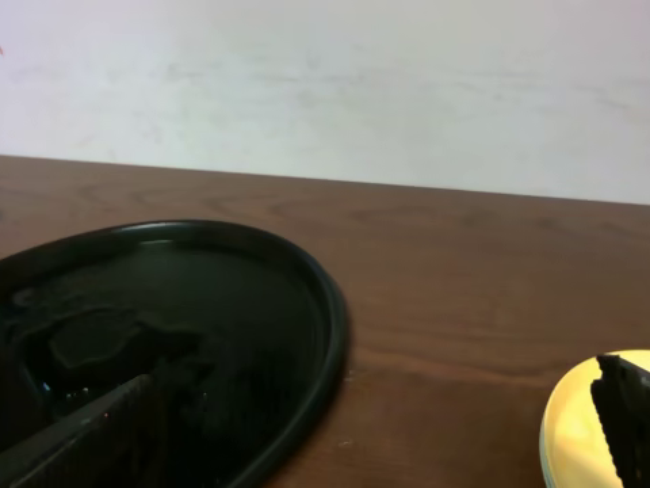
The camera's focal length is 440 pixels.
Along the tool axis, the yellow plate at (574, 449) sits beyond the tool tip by 5 in.
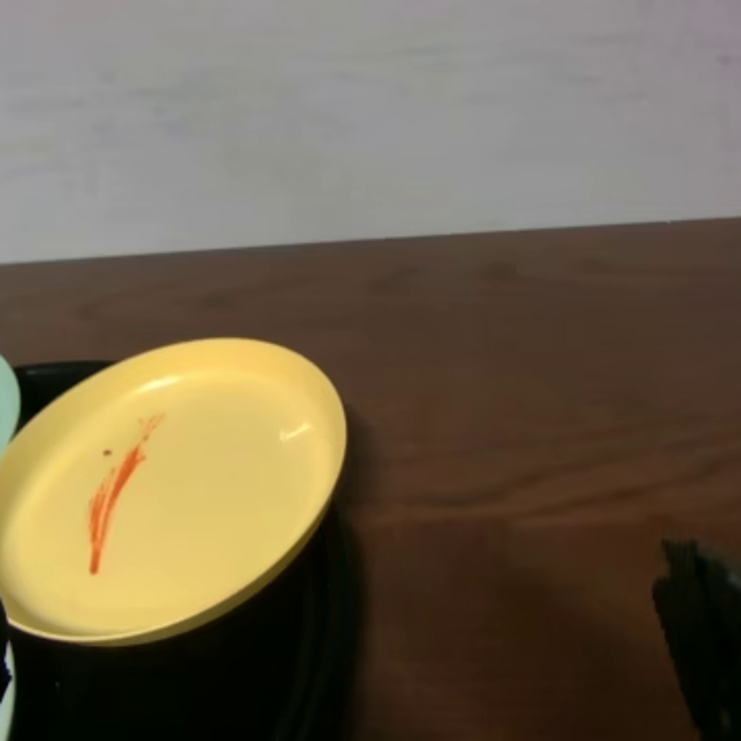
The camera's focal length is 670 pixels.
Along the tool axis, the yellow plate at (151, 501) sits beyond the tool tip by 8 in.
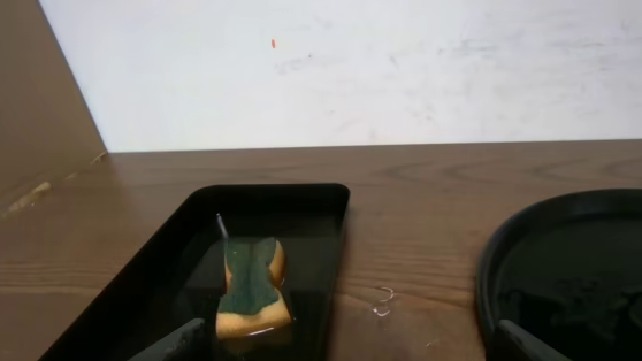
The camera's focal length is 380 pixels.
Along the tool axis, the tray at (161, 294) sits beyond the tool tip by 8 in.
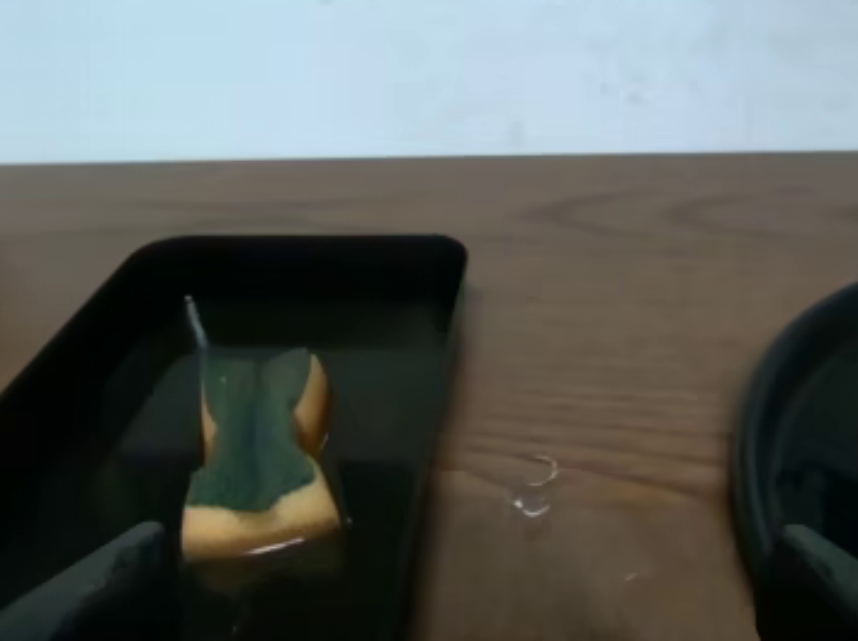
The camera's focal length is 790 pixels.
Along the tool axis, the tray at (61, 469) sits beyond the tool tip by 8 in.
